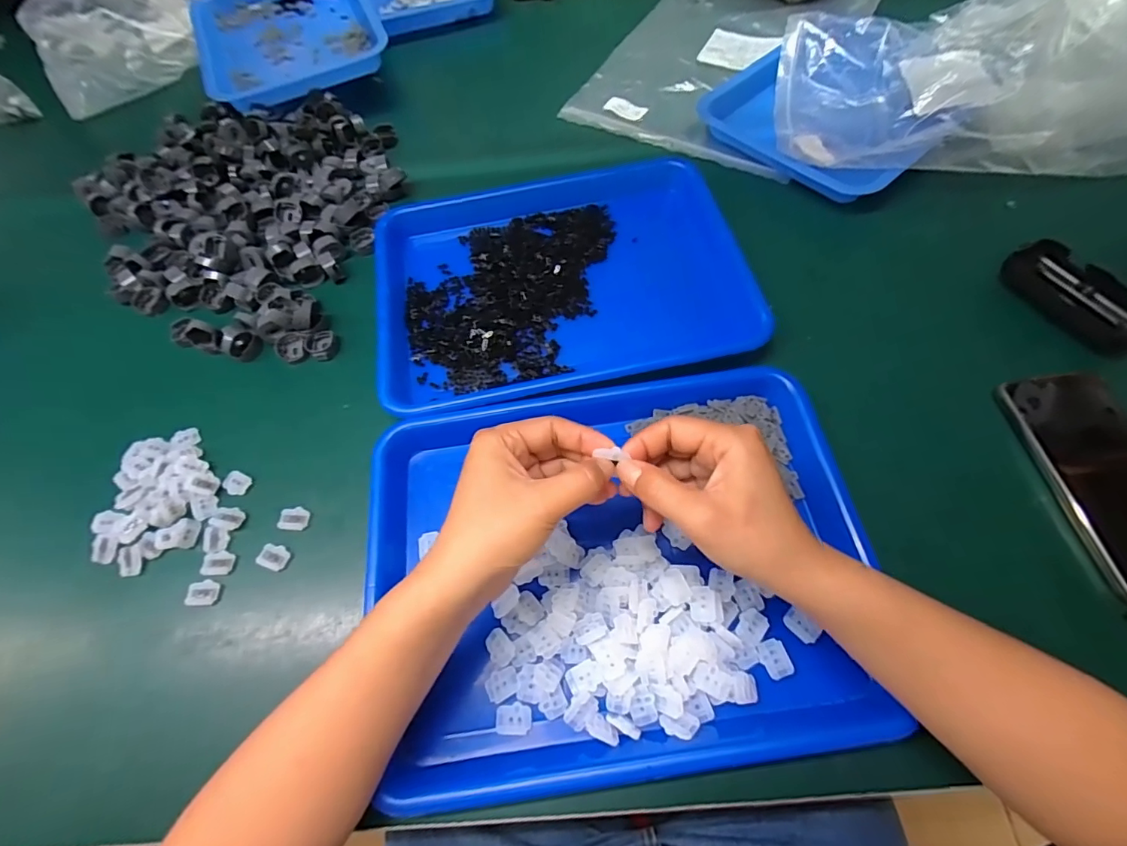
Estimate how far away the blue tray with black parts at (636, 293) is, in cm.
45.6
